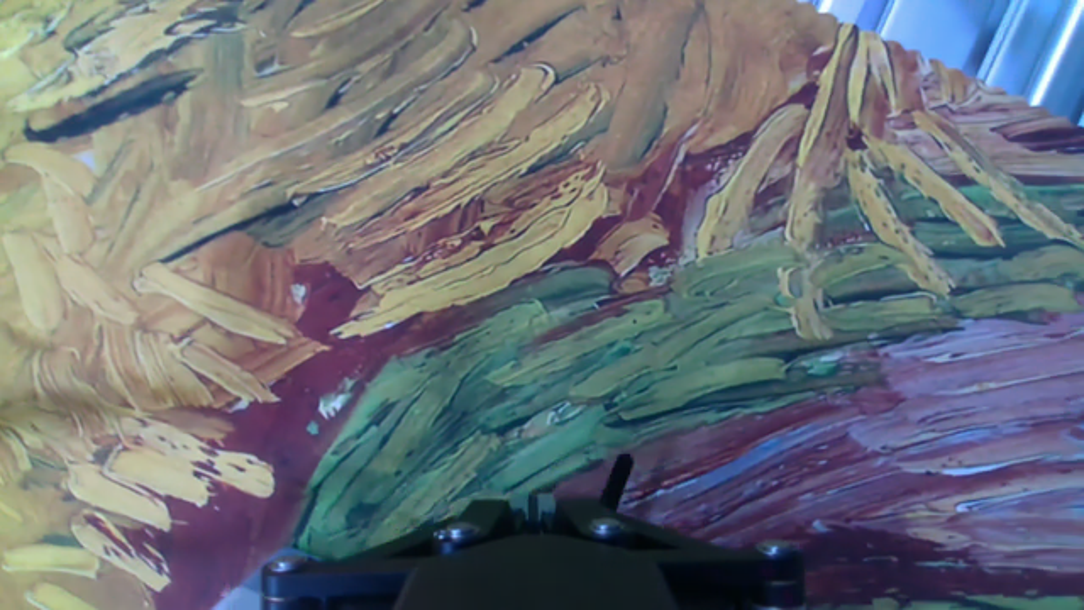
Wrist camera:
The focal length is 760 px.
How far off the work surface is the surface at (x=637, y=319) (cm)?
0.0 cm
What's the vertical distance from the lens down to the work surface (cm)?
26.3 cm
